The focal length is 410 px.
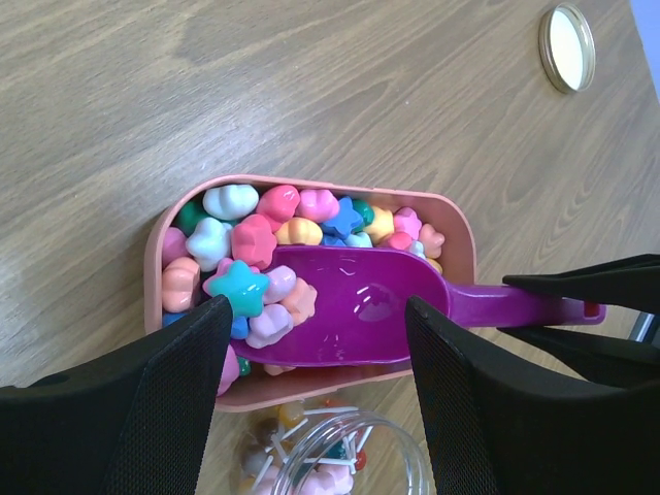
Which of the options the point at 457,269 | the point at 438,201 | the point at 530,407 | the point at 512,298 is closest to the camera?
the point at 530,407

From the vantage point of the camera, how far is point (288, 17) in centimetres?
23.7

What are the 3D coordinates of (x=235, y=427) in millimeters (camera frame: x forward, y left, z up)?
(215, 52, -94)

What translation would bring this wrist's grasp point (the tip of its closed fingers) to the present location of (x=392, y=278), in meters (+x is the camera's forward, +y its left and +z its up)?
(0.045, -0.035, 0.006)

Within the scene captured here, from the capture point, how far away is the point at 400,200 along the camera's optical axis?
0.774 feet

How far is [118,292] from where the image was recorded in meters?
0.186

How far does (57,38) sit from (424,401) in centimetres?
21.0

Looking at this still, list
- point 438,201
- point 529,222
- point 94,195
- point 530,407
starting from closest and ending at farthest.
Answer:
point 530,407 < point 94,195 < point 438,201 < point 529,222

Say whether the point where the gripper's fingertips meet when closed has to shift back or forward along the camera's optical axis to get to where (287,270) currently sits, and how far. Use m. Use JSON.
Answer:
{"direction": "forward", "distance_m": 0.029}

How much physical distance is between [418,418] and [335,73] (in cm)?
24.1

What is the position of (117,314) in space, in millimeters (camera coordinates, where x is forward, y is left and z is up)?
(185, 100, -28)

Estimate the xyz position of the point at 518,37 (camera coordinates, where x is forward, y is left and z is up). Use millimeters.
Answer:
(364, -169, 196)

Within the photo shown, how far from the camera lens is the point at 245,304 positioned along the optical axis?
6.41 inches

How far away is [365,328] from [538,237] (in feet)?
0.852

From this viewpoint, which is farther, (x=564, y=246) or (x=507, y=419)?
(x=564, y=246)

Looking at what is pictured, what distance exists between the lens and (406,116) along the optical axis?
0.940 feet

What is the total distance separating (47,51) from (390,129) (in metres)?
0.194

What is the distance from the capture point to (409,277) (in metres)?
0.194

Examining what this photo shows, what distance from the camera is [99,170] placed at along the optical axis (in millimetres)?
183

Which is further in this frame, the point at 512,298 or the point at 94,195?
the point at 512,298

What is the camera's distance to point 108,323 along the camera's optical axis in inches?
7.22

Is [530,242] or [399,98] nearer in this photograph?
[399,98]

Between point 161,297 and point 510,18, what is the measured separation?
37.9cm

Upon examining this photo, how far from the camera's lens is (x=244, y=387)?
18.5 cm

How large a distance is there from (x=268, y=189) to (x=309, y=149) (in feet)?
0.213

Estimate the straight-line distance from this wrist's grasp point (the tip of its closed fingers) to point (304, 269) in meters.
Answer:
0.039

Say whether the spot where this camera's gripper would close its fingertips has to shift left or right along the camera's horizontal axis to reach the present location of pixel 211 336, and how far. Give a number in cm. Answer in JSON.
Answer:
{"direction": "left", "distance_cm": 3.2}
